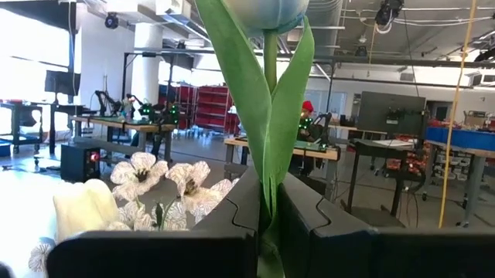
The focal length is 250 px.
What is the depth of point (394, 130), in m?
2.655
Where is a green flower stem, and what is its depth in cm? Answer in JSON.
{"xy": [271, 50], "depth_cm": 8.6}
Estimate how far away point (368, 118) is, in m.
2.721
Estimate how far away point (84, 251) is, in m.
0.034
